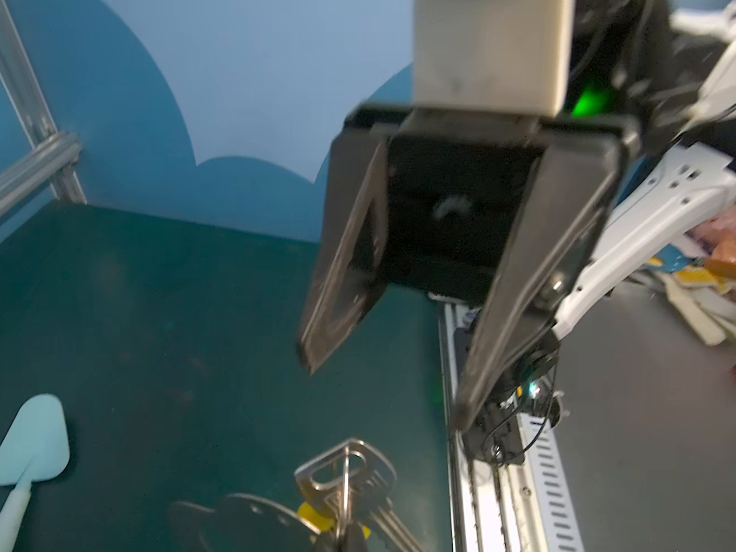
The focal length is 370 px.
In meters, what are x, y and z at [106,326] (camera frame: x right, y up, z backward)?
(-0.362, -0.065, -0.481)

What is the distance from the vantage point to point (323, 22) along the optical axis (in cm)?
55.7

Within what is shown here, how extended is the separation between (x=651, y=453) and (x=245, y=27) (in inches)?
30.04

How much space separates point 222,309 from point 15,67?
45.2cm

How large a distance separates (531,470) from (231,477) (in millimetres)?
356

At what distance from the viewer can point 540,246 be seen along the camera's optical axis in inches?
4.58

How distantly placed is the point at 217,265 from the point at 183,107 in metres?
0.24

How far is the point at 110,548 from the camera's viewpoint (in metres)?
0.30

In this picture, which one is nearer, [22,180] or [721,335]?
[22,180]

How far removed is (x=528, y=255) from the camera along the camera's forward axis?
0.379 feet

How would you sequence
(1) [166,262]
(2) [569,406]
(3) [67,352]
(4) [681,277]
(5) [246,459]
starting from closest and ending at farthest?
(5) [246,459] < (3) [67,352] < (2) [569,406] < (1) [166,262] < (4) [681,277]

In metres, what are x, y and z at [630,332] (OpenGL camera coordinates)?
(0.435, -0.094, -0.664)

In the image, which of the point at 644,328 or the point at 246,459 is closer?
the point at 246,459

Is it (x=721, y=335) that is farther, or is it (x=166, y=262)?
(x=721, y=335)

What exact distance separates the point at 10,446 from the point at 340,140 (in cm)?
46.5

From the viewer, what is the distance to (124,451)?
0.37m

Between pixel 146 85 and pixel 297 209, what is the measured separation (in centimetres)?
28.9

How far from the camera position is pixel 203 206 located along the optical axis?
711 mm

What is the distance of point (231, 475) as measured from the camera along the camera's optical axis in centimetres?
37.3

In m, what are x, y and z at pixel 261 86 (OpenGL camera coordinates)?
(-0.166, 0.261, -0.602)

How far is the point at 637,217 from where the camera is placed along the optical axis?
400mm

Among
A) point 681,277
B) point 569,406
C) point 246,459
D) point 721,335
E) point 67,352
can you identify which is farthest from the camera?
point 681,277

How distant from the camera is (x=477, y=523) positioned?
39.2cm
